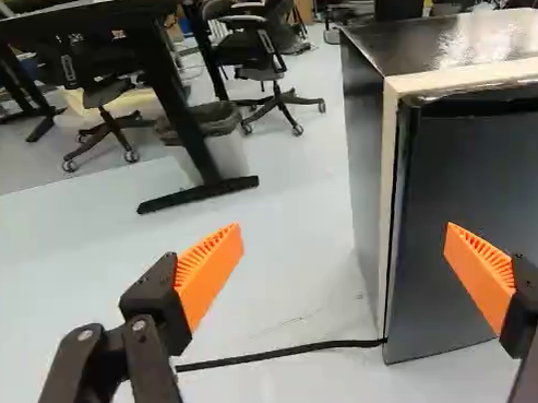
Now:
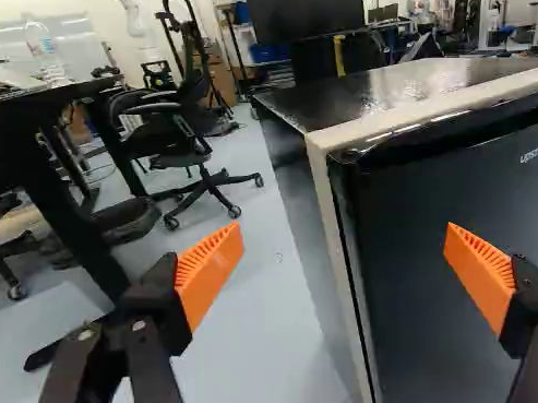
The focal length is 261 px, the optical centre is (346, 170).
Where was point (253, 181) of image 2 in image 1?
[317, 106]
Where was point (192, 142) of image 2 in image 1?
[271, 58]
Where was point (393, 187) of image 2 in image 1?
[444, 132]
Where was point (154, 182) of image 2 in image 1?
[234, 90]
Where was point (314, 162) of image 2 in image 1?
[388, 103]
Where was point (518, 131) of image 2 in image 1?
out of view
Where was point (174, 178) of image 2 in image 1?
[250, 89]
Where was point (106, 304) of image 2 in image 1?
[198, 179]
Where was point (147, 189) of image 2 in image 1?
[229, 95]
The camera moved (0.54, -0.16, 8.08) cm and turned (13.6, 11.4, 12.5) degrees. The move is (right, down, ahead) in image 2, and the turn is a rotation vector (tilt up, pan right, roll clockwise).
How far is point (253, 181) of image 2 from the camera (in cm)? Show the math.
Same point in image 1: (317, 106)
Lens distortion: small
With the camera's turn undone = (317, 106) rotated by (-13.6, -11.4, -12.5) degrees = (257, 181)
Parallax in x = 257 − 253 = 4 px, too small to triangulate
Depth ≈ 195.7 cm
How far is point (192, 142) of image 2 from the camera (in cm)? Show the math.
Same point in image 1: (271, 58)
Lens distortion: small
With the camera's turn undone = (271, 58) rotated by (-13.6, -11.4, -12.5) degrees = (201, 144)
Parallax in x = 201 − 192 = 9 px, too small to triangulate
Depth ≈ 132.4 cm
